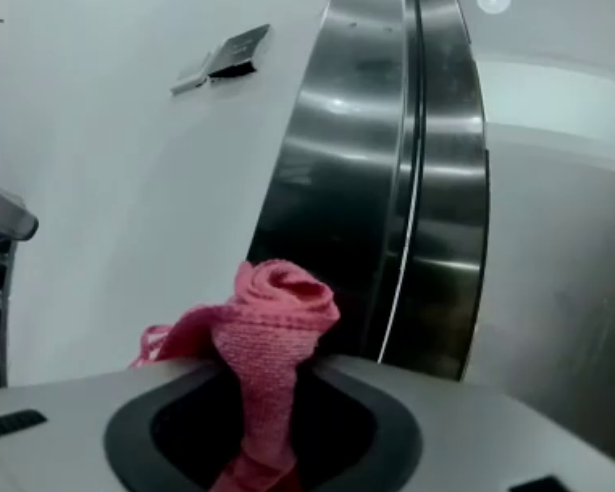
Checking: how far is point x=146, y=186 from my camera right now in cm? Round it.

Approximately 30 cm

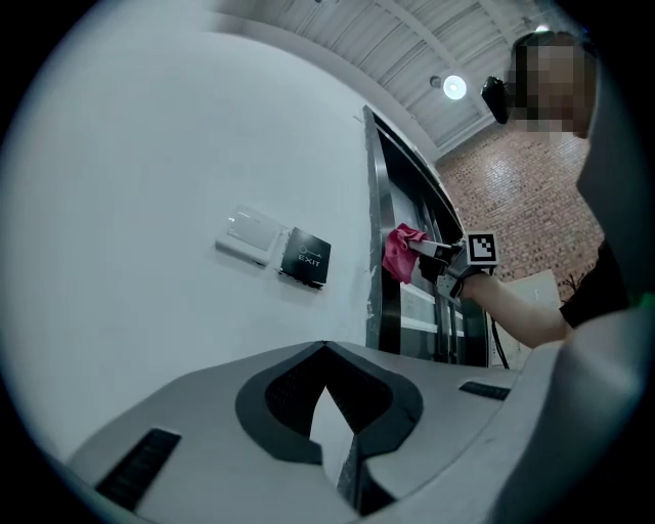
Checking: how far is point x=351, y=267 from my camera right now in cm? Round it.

Approximately 34 cm

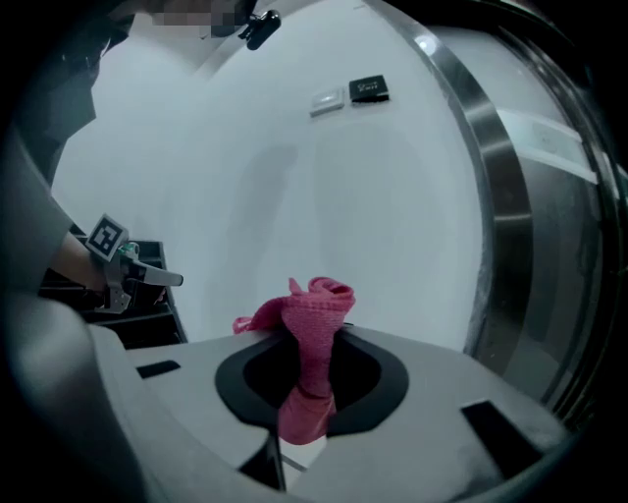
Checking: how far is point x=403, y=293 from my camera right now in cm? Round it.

Approximately 20 cm

